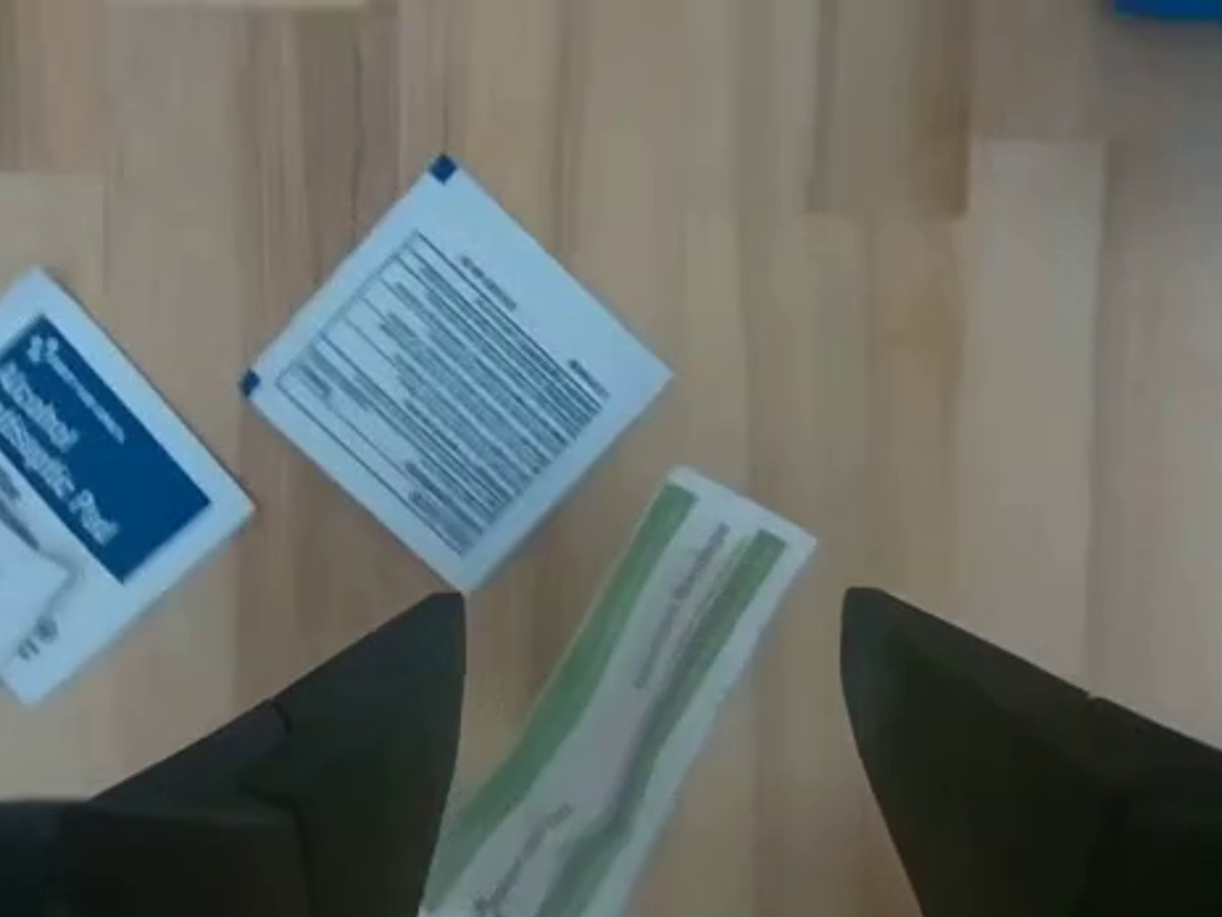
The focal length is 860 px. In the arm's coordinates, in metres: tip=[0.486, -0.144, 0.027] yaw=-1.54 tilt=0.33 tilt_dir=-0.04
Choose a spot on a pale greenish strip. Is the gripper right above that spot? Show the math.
Pale greenish strip: at (628, 710)
Spot straight below the gripper: (640, 587)
Offset right in the image ≈ -0.002 m
Offset up in the image ≈ -0.021 m
Image right, in the arm's axes = (cos(yaw), sin(yaw)) = (cos(-1.54), sin(-1.54)) = (0.031, -1.000)
Image up, in the arm's axes = (-sin(yaw), cos(yaw)) = (1.000, 0.031)
Move = offset right × image right + offset up × image up = -0.002 × (0.031, -1.000) + (-0.021) × (1.000, 0.031) = (-0.021, 0.001) m
Target = tip + move = (0.486, -0.144) + (-0.021, 0.001) = (0.465, -0.143) m
Length of the move = √((-0.021)² + 0.001²) = 0.021 m
Lined up (within 0.02 m)? 0.021 ≥ 0.02, so no
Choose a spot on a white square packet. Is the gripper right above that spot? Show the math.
White square packet: at (456, 396)
Spot straight below the gripper: (640, 587)
Offset right in the image ≈ -0.029 m
Offset up in the image ≈ 0.030 m
Image right, in the arm's axes = (cos(yaw), sin(yaw)) = (cos(-1.54), sin(-1.54)) = (0.031, -1.000)
Image up, in the arm's axes = (-sin(yaw), cos(yaw)) = (1.000, 0.031)
Move = offset right × image right + offset up × image up = -0.029 × (0.031, -1.000) + 0.030 × (1.000, 0.031) = (0.029, 0.030) m
Target = tip + move = (0.486, -0.144) + (0.029, 0.030) = (0.515, -0.114) m
Length of the move = √(0.029² + 0.030²) = 0.042 m
Lined up (within 0.02 m)? 0.042 ≥ 0.02, so no
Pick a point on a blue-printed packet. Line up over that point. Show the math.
Blue-printed packet: at (77, 451)
Spot straight below the gripper: (640, 587)
Offset right in the image ≈ -0.089 m
Offset up in the image ≈ 0.022 m
Image right, in the arm's axes = (cos(yaw), sin(yaw)) = (cos(-1.54), sin(-1.54)) = (0.031, -1.000)
Image up, in the arm's axes = (-sin(yaw), cos(yaw)) = (1.000, 0.031)
Move = offset right × image right + offset up × image up = -0.089 × (0.031, -1.000) + 0.022 × (1.000, 0.031) = (0.019, 0.090) m
Target = tip + move = (0.486, -0.144) + (0.019, 0.090) = (0.505, -0.054) m
Length of the move = √(0.019² + 0.090²) = 0.092 m
Already lined up (within 0.02 m)? 0.092 ≥ 0.02, so no
